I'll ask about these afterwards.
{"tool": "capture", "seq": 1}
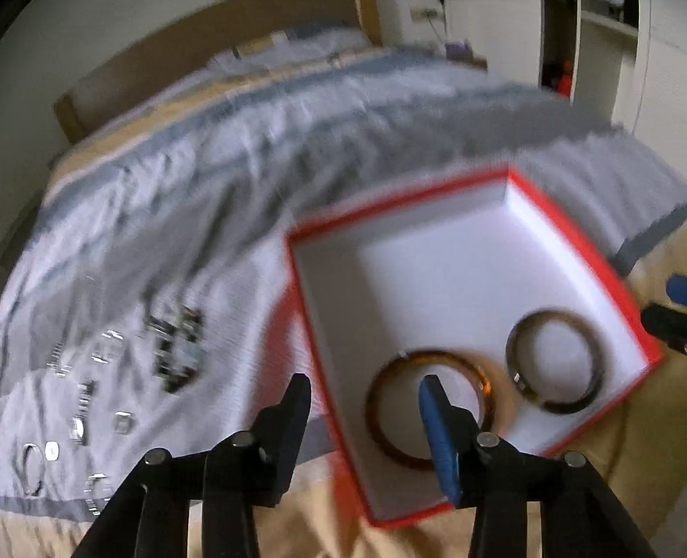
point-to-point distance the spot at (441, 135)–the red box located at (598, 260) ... 27.5 cm.
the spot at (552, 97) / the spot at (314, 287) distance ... 64.9 cm.
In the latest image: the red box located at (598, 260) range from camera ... 15.5 cm.
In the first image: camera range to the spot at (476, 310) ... 19.5 cm.
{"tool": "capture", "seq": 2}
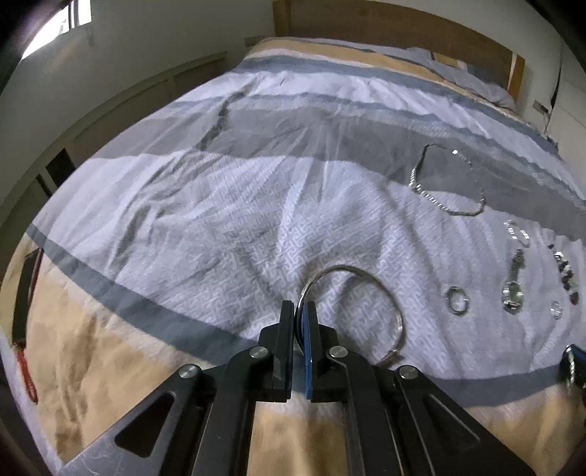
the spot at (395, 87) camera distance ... 47.1 cm.
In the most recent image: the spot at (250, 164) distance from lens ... 22.0 cm.
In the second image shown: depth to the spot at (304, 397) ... 10.1 cm.
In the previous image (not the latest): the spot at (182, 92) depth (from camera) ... 96.1 cm.
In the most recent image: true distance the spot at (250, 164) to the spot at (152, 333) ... 18.1 cm.
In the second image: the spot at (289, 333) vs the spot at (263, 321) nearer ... The spot at (289, 333).
